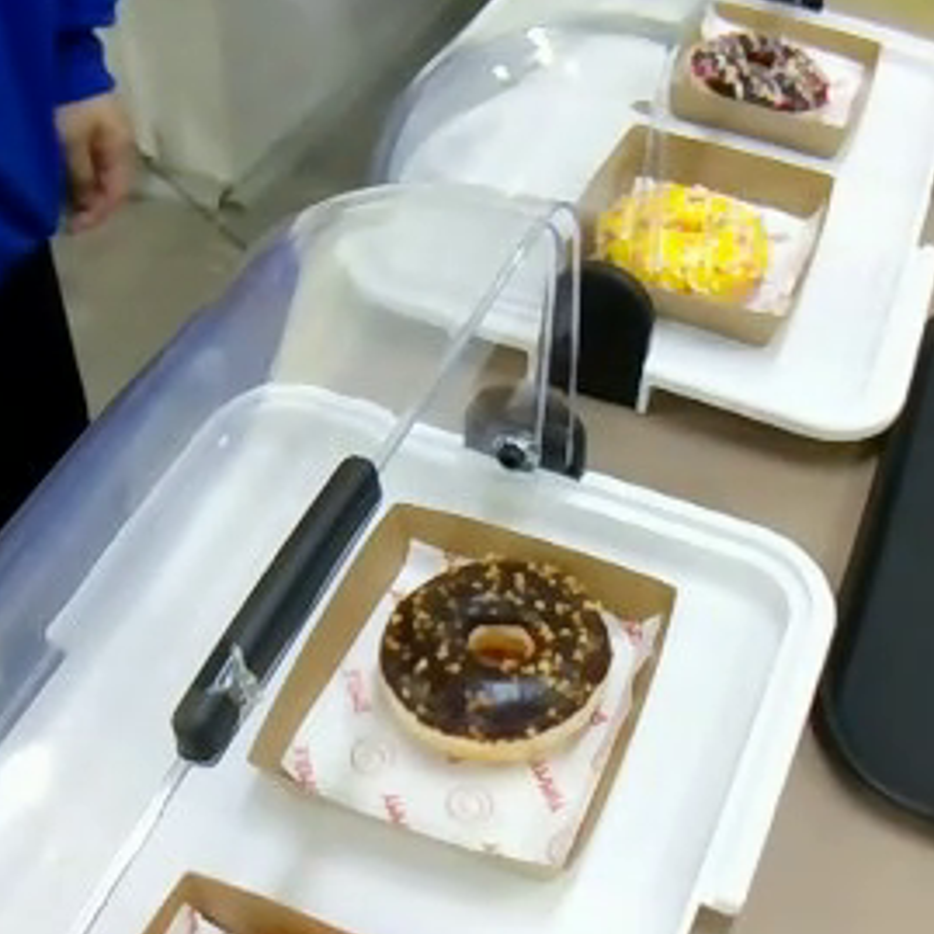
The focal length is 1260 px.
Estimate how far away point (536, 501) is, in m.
0.561
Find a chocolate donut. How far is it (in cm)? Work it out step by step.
Pixel: (498, 647)
Opposite edges: (380, 657), (609, 657)
Apparent size = 609 - 380 = 229 px
Physical size ≈ 9.2 cm
Depth = focal length × physical size / apparent size = 1260 × 9.2 / 229 = 50.6 cm
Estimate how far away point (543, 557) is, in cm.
53.7
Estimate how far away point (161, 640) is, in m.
0.541
